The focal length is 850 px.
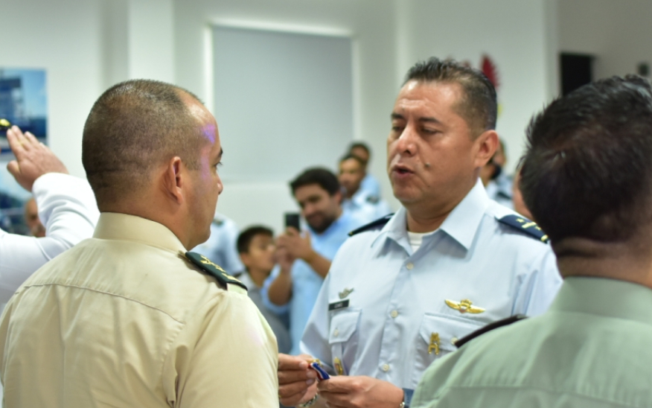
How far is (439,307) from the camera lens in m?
1.91

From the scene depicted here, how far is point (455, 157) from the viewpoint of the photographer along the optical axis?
2.01 meters

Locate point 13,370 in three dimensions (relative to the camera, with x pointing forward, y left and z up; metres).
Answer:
(1.43, 0.52, -0.28)

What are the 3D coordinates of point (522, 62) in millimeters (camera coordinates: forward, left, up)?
(7687, -1798, 1295)

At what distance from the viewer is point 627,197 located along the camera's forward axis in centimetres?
97

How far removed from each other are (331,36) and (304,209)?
3.75 m

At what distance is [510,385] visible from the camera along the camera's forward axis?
1.00 m

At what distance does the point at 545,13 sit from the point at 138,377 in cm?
689

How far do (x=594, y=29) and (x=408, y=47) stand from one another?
2147mm

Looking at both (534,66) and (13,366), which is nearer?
(13,366)

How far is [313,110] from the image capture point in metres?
8.23

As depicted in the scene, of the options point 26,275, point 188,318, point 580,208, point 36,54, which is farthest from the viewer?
point 36,54

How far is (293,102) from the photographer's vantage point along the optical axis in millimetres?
8052

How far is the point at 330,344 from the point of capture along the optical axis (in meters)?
2.07

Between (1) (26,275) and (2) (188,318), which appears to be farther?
(1) (26,275)

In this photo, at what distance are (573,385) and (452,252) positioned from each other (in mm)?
1037

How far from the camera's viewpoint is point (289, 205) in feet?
26.0

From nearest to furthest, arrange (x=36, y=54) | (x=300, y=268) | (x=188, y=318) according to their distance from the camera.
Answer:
(x=188, y=318), (x=300, y=268), (x=36, y=54)

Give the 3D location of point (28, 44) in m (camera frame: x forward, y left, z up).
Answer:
(6.69, 2.32, 1.25)

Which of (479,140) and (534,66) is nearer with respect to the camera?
(479,140)

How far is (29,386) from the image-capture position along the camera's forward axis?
1405mm

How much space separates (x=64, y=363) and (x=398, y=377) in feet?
2.68

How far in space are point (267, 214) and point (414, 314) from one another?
5.92 metres
